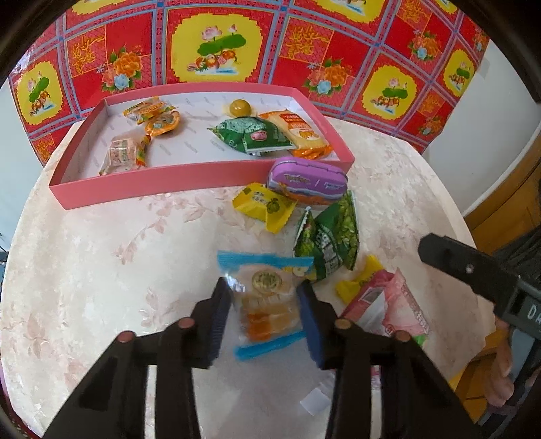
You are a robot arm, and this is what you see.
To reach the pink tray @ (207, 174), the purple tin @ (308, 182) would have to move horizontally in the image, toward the left.
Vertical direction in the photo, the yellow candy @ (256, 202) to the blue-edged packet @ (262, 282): down.
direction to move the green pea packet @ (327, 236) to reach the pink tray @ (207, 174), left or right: left
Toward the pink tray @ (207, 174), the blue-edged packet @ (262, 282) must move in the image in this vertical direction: up.
